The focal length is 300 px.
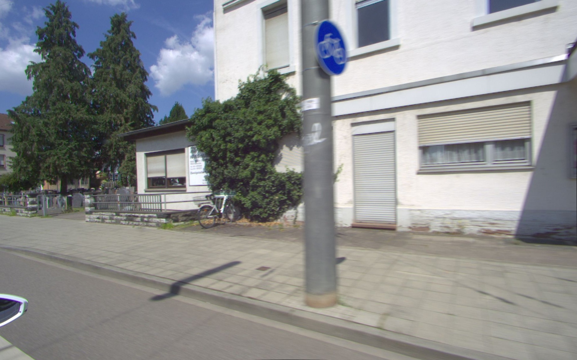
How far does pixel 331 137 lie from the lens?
3.30 meters

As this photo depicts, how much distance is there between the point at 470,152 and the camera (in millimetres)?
10680

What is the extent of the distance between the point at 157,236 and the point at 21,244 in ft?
11.1

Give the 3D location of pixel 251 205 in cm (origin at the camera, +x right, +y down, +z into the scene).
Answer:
(-119, 63, 941)

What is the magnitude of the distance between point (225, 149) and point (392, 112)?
5.17m

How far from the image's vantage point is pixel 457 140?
6.74m

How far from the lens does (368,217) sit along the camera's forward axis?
787cm

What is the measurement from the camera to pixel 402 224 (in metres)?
7.32

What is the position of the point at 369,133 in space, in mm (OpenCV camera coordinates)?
(2145, -1322, 7812)

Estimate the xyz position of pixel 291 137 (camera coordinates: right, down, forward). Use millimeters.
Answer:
(86, -1415, 9034)

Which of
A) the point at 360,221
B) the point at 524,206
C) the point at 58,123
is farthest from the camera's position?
the point at 58,123

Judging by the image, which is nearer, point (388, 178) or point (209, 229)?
point (388, 178)

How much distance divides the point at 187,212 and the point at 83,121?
20076 millimetres

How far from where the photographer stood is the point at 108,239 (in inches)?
304

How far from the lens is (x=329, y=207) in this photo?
3284 millimetres

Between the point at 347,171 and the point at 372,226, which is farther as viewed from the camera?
the point at 347,171

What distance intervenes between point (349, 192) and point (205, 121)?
212 inches

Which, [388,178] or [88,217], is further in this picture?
[88,217]

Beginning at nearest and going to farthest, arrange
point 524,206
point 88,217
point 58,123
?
point 524,206 < point 88,217 < point 58,123

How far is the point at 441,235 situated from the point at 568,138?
296 centimetres

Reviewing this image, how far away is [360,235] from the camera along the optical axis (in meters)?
7.12

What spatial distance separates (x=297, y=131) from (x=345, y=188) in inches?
85.0

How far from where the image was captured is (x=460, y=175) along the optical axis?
671 centimetres
